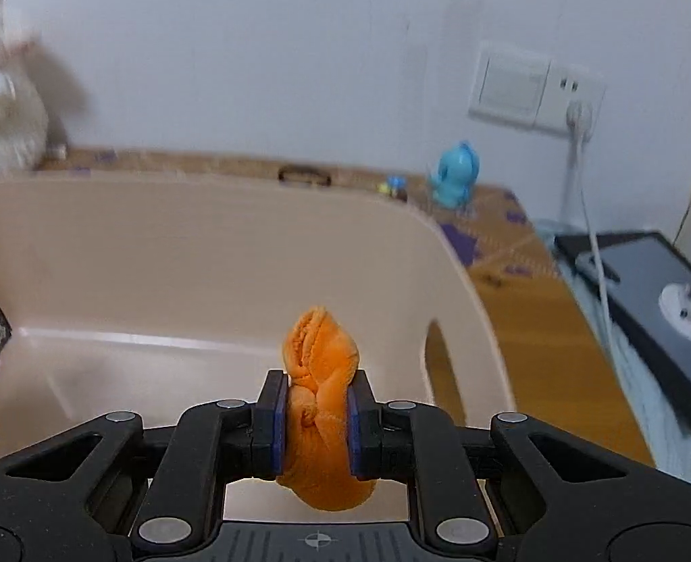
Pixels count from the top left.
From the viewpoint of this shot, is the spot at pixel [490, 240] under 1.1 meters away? Yes
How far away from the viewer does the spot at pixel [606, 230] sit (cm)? 67 centimeters
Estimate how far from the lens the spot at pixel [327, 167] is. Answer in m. 0.59 meters
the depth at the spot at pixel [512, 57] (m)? 0.52 meters
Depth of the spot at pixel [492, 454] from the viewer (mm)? 89 millimeters
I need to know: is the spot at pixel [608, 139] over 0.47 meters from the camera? Yes
